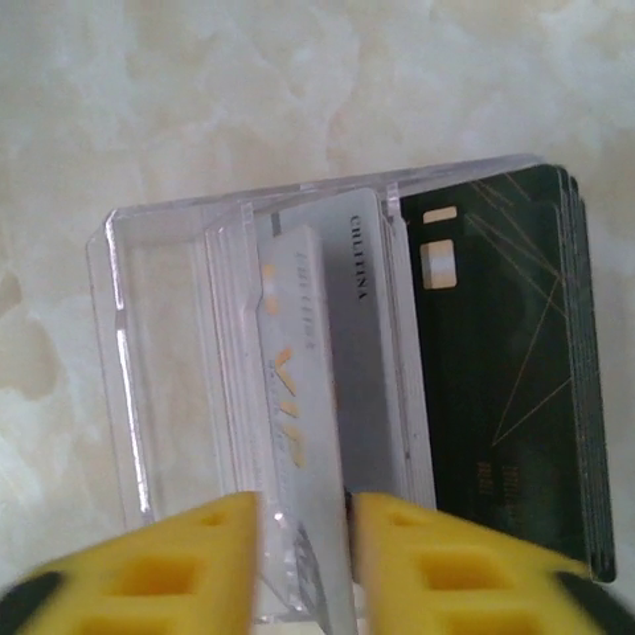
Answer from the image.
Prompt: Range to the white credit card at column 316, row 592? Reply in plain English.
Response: Around 101 mm.

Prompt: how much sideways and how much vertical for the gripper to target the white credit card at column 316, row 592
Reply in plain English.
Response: You'd go 1 mm right and 18 mm down.

